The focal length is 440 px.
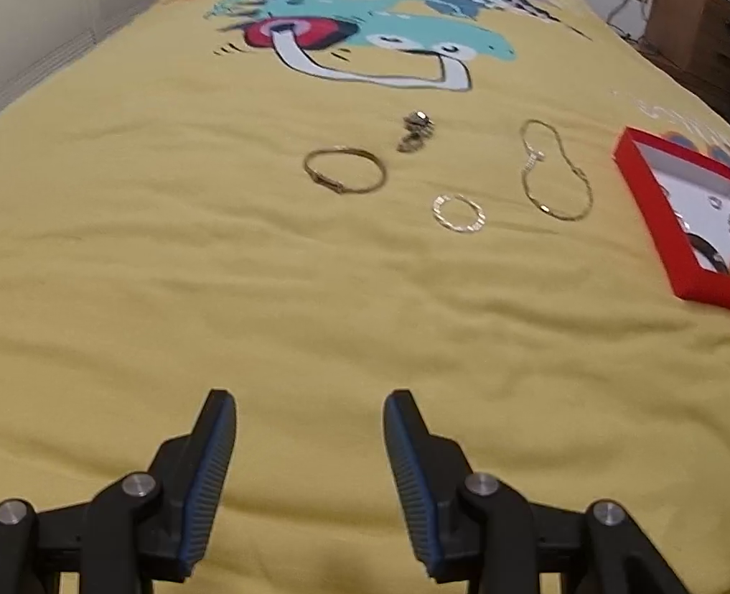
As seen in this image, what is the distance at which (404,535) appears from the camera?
186 millimetres

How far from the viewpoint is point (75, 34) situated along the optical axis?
0.947 meters

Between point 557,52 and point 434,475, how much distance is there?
2.848 ft

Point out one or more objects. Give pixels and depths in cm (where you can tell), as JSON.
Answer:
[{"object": "gold bangle", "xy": [343, 168]}, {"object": "red box", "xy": [662, 221], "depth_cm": 32.1}, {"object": "thin hoop", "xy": [459, 212]}, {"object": "wooden dresser", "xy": [696, 25]}, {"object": "gold chain", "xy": [553, 168]}]

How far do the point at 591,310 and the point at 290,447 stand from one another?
21.7 centimetres

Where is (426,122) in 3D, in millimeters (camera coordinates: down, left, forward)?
(-169, -63, 405)

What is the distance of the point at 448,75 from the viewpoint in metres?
0.504

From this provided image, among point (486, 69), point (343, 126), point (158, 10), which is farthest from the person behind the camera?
point (158, 10)

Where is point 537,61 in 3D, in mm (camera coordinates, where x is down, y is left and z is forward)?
(-383, -299, 619)

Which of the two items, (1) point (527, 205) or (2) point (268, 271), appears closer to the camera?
(2) point (268, 271)

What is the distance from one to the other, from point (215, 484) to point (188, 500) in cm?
1.6

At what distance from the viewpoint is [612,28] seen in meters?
1.535

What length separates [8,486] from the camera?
16.4 cm

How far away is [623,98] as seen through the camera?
567 millimetres

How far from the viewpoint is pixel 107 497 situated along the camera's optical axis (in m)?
0.066

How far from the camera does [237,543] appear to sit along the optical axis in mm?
174

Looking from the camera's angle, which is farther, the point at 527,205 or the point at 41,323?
the point at 527,205

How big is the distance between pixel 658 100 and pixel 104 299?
89.2 centimetres
